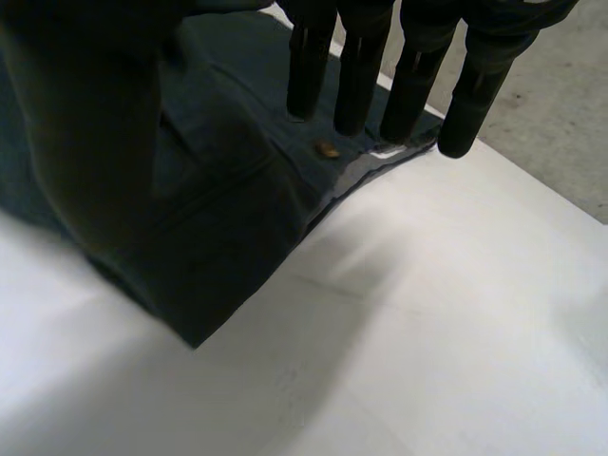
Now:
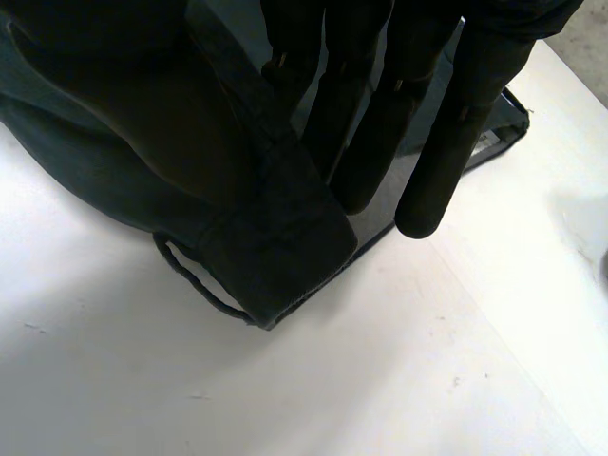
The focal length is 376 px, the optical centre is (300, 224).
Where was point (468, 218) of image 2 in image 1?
[480, 402]
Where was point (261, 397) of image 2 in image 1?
out of view
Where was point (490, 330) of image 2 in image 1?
out of view
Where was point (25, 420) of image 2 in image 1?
out of view
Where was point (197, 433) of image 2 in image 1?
out of view
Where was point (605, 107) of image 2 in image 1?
[543, 183]
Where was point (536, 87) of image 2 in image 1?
[479, 178]
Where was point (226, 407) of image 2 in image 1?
out of view
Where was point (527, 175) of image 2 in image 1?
[518, 294]
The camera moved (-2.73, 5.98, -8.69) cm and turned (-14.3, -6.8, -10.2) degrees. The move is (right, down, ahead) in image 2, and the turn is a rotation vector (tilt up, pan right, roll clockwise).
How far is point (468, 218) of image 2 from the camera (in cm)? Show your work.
In image 1: (480, 402)
Lens distortion: small
With the camera's turn undone = (480, 402) rotated by (14.3, 6.8, 10.2) degrees = (492, 335)
Parallax in y = 335 - 218 = 117 px
Pixels from centre = 335 - 224 = 111 px
Depth = (focal length * move down - pixels from centre * move ahead) / parallax = (376 * 5.98 - 111 * (-8.69)) / 117 = (2248.48 - (-964.59)) / 117 = 3213.07 / 117 = 27.5 cm
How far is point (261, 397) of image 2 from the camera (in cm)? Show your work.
In image 1: out of view, so can't triangulate
Depth by eye ≈ 15.1 cm
